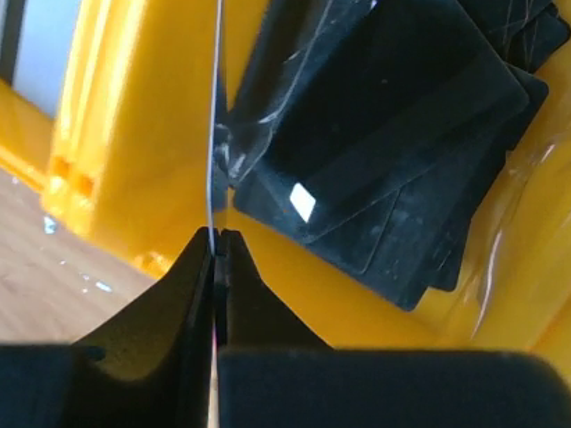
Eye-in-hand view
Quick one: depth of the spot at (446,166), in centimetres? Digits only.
18.2
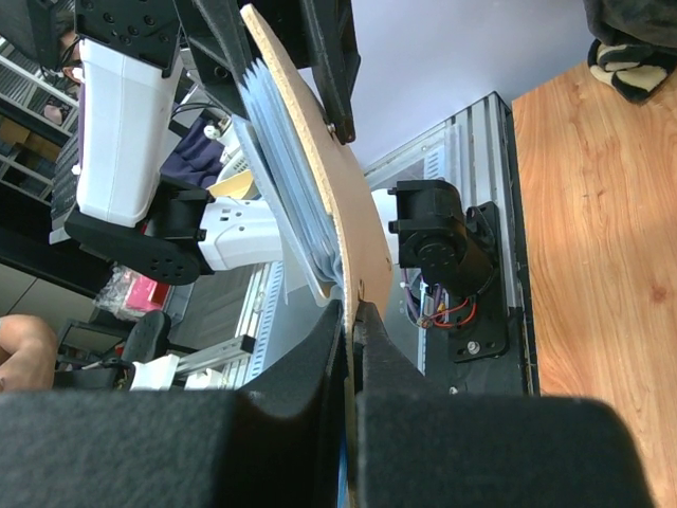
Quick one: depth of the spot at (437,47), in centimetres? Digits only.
62.0
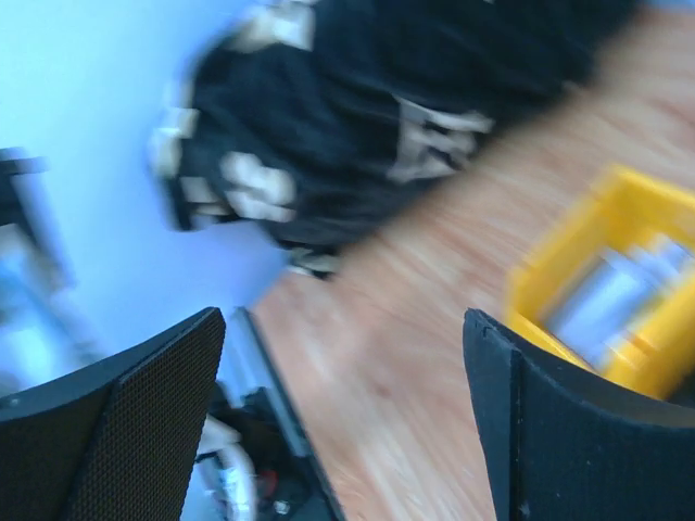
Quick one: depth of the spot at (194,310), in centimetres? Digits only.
84.5
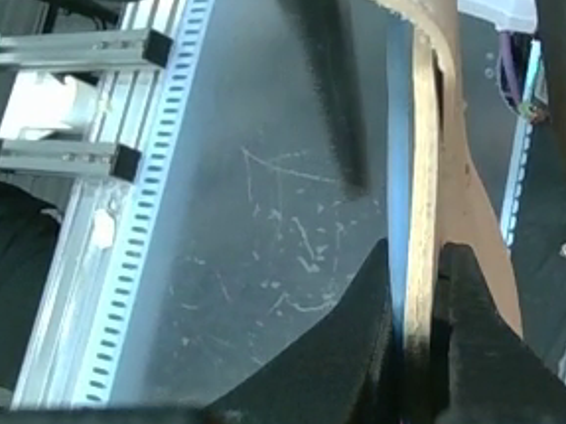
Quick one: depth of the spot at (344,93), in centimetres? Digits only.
14.3
